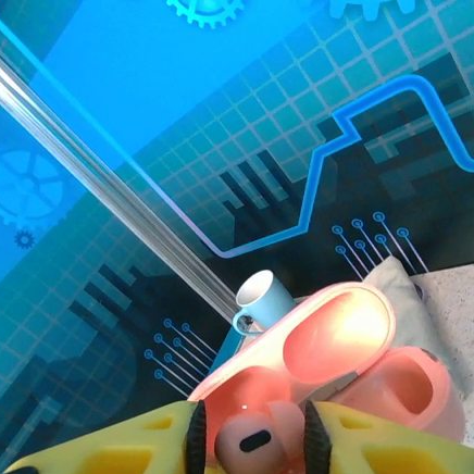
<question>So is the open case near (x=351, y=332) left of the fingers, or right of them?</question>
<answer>right</answer>
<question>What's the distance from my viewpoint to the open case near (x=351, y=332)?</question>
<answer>approximately 104 mm</answer>
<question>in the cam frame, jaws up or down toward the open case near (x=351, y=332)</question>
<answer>up</answer>
